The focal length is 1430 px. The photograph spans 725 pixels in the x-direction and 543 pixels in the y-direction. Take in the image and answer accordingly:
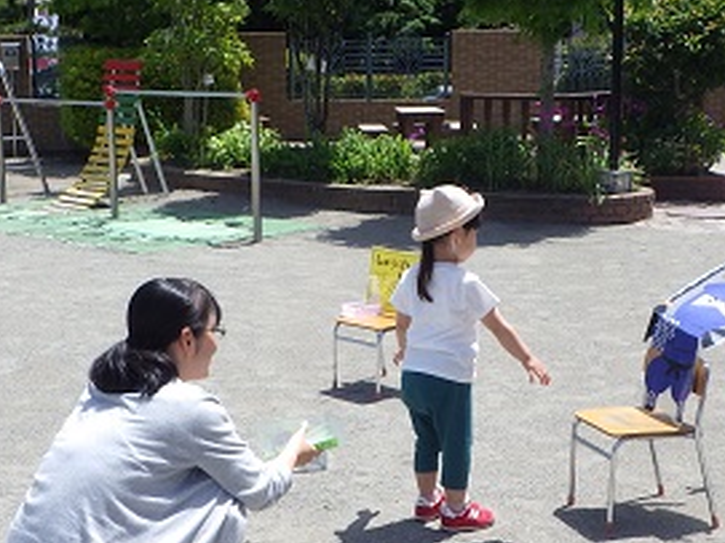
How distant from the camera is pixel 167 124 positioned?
22.3 meters

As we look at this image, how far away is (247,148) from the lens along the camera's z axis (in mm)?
19282

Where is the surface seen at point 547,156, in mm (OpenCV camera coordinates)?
(2082, -1298, 16141)

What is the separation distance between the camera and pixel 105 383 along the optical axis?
179 inches

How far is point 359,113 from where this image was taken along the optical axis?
86.5 feet

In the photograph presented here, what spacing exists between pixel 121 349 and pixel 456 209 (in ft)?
5.81

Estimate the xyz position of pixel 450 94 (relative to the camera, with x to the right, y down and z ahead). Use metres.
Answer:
(1.63, -3.27, 26.46)

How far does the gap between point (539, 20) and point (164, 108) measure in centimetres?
813

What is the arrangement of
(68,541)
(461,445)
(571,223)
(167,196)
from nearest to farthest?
(68,541)
(461,445)
(571,223)
(167,196)

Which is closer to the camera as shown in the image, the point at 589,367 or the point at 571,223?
the point at 589,367

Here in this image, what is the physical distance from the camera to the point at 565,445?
7363 millimetres

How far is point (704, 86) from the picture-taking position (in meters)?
18.2

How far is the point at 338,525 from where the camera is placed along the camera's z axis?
6.13 meters

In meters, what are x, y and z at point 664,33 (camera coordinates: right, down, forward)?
(3.80, -3.00, 18.03)

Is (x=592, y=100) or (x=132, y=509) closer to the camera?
(x=132, y=509)

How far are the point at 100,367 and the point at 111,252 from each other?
9.67 m

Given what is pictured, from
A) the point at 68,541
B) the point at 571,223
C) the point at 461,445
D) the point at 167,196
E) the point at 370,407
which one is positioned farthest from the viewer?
the point at 167,196

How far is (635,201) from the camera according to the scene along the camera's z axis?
51.4 feet

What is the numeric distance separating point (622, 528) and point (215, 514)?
2.20 metres

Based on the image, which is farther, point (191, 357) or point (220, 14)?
point (220, 14)

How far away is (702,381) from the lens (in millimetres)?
6126

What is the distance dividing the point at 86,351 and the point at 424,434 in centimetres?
411

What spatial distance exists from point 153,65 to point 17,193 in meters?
3.01
